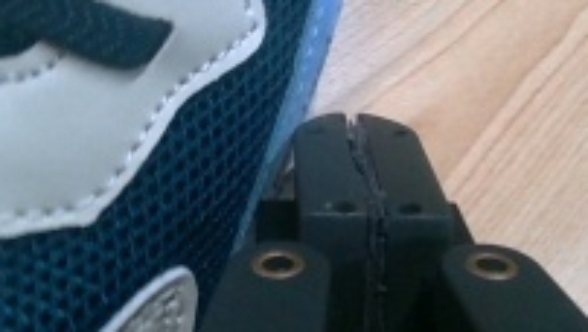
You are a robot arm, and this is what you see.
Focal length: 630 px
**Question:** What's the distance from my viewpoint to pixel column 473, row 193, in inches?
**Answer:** 5.7 inches

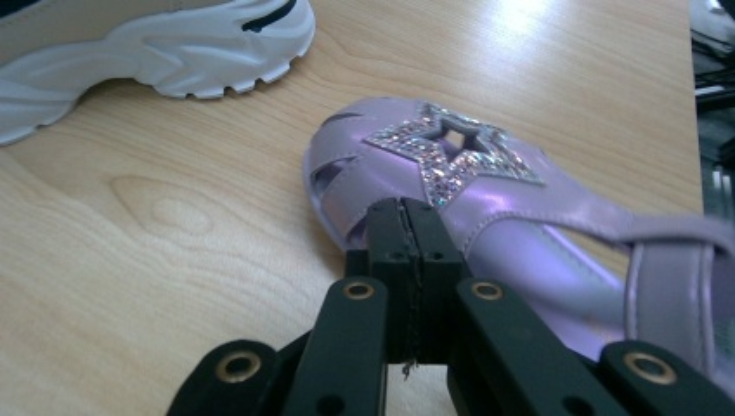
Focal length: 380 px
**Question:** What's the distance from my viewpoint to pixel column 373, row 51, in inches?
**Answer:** 8.1 inches

